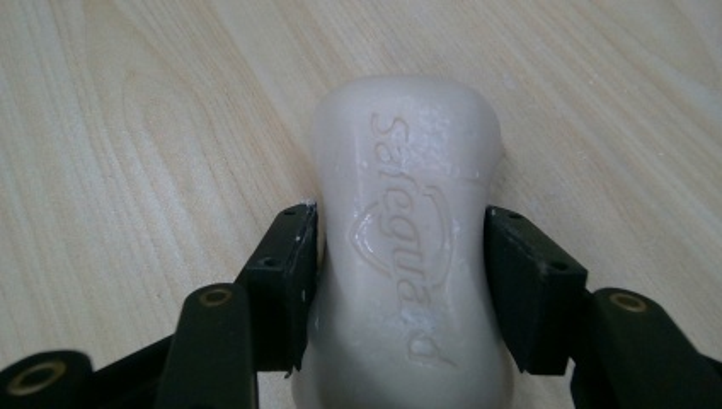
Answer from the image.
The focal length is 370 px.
Operator: Determine whether the point at <392, 19> is positioned at a distance of less than 91 millimetres from the camera. Reply YES or NO.
Robot: NO
Operator: How far from the wooden table seen at <128, 111> is the point at <351, 51> (millimetres)? Digits only.
Robot: 78
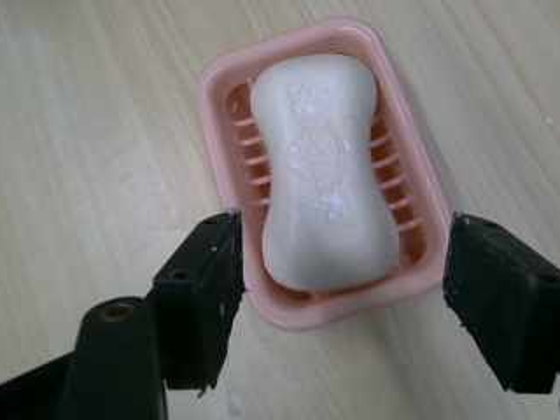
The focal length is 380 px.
Operator: Determine whether the pink slotted soap dish seen at <226, 112> is positioned at a distance of less than 360 millimetres from the camera. Reply YES or NO.
Robot: YES
Operator: How far from the point at <438, 62> is the point at <349, 350> (millimetres)? Digits only.
Robot: 147
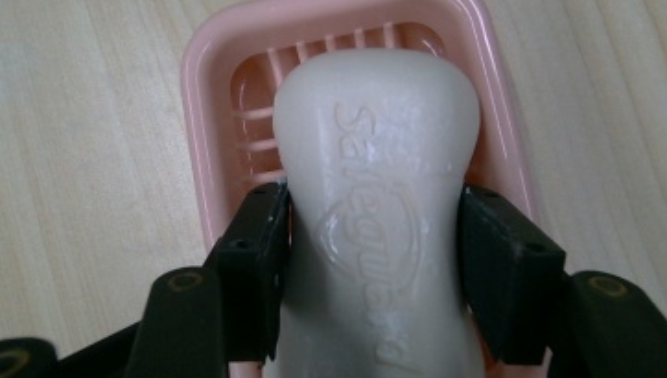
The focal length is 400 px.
Operator: Determine whether the point at <575, 198> is positioned at a distance of less than 80 millimetres from the camera. Reply YES or NO.
Robot: NO
Operator: How far from the pink soap dish seen at <209, 82> is the point at <575, 198> (millimetres)? Digits only.
Robot: 120
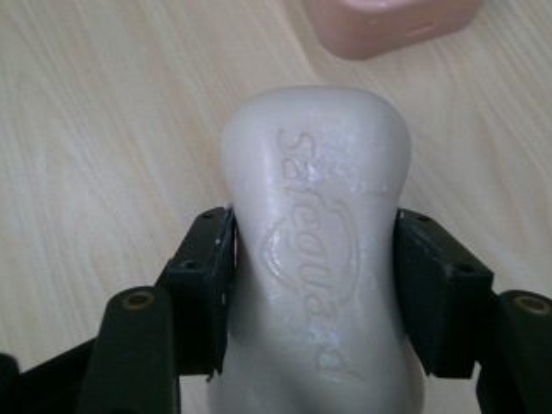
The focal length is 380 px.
Operator: Determine whether the white soap bar seen at <318, 233> is positioned at a distance of less than 60 millimetres from the camera. Reply YES or NO.
Robot: NO
Operator: How far from the point at <152, 135> is the white soap bar seen at <318, 233> (millimetres)? Digits only.
Robot: 127
